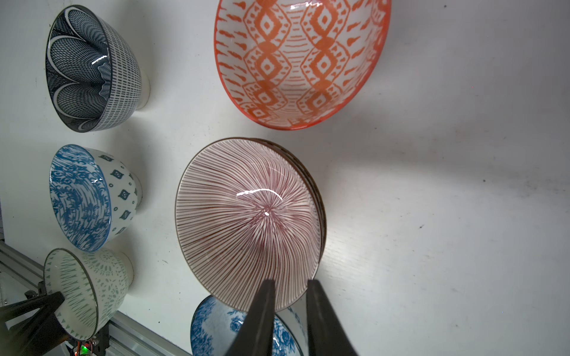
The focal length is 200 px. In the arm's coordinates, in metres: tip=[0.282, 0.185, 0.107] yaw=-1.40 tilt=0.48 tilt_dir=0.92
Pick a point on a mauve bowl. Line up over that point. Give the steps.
Mauve bowl: pixel (247, 216)
Spot straight below the gripper: (322, 222)
Error right in the picture ~ -0.064 m
Error up in the picture ~ 0.007 m
Picture right, in the arm's axes = (cos(yaw), sin(yaw)) = (cos(-1.40), sin(-1.40)) = (0.170, -0.985)
Picture up, in the arm's axes = (-sin(yaw), cos(yaw)) = (0.985, 0.170)
Move = error right * picture right + error up * picture up = -0.064 * (0.170, -0.985) + 0.007 * (0.985, 0.170) = (-0.004, 0.064) m
New position = tip + move = (0.282, 0.185) + (-0.004, 0.064) = (0.278, 0.249) m
Length of the move = sqrt((-0.004)**2 + 0.064**2) = 0.064 m
Lined up to begin with (within 0.02 m)? 0.064 >= 0.02, so no
